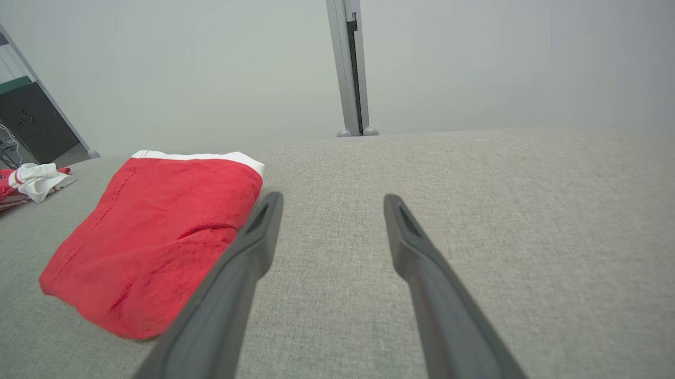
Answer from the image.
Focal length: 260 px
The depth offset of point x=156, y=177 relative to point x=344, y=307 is 2.9 inches.
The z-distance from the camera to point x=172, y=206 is 8.4 inches.
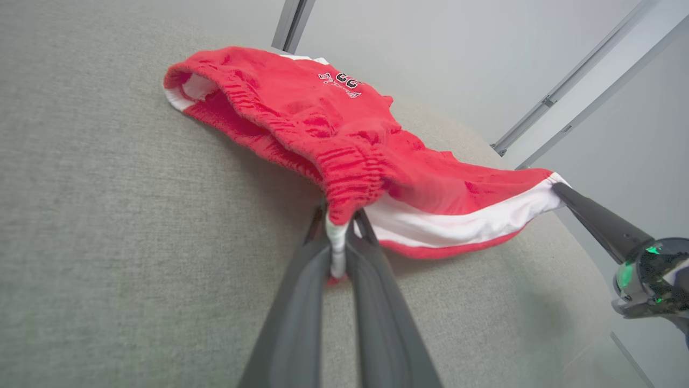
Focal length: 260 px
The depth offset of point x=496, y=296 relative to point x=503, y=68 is -25.7 inches.
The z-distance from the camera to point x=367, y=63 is 29.9 inches.
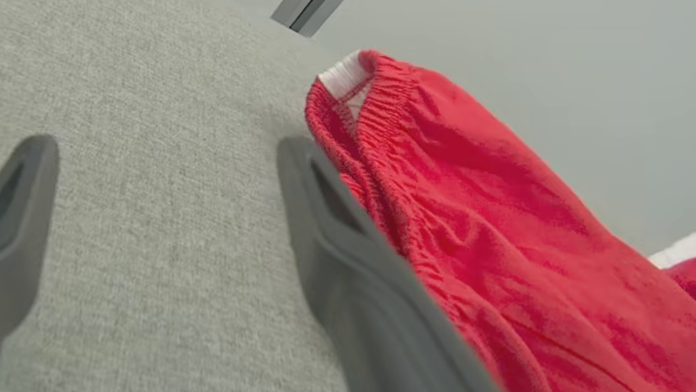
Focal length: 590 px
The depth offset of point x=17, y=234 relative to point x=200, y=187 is -5.4 inches.
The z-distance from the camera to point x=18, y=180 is 3.2 inches.
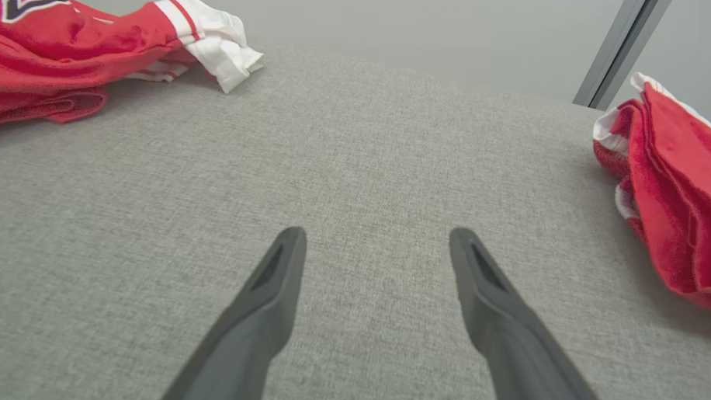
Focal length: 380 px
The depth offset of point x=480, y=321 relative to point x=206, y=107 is -7.4 inches.
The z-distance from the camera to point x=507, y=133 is 11.0 inches.
